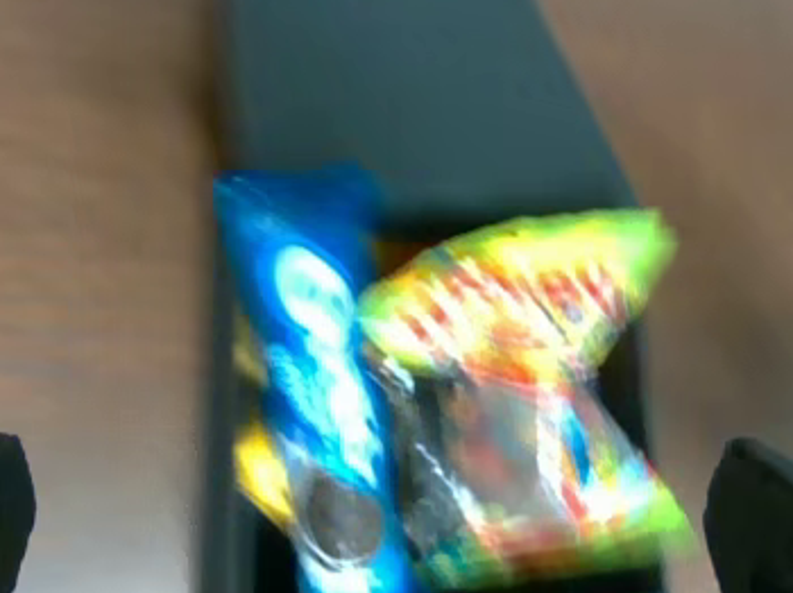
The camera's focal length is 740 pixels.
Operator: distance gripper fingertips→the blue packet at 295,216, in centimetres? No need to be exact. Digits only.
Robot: 18
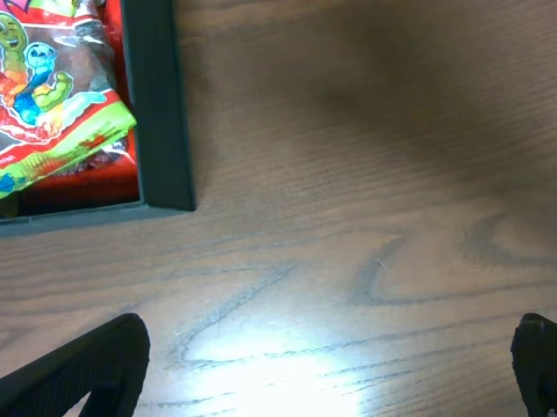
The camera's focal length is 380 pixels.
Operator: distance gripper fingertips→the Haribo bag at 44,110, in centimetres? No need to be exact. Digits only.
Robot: 19
